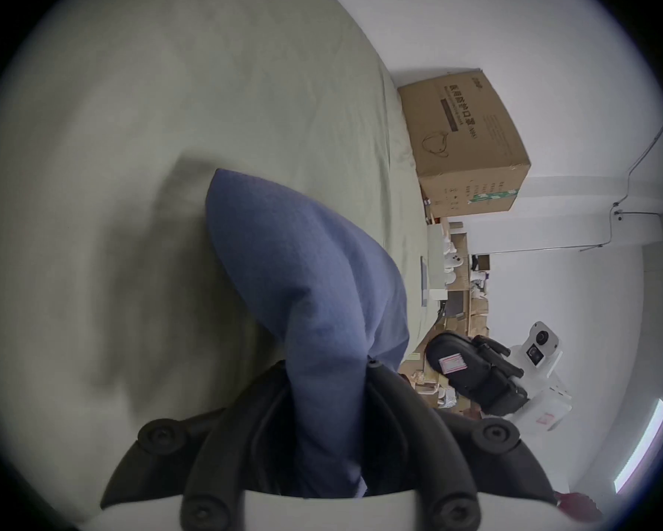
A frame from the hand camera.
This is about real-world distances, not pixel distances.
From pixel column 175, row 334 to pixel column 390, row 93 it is 84.5 cm.
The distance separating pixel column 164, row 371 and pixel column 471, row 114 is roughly 112.9 cm.
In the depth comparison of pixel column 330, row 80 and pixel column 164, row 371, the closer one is pixel column 164, row 371.
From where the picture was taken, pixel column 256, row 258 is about 9.3 cm away.
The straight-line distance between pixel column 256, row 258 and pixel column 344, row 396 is 7.1 cm.
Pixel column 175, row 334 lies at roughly 7.7 cm from the camera.
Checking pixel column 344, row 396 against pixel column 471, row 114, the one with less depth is pixel column 344, row 396.
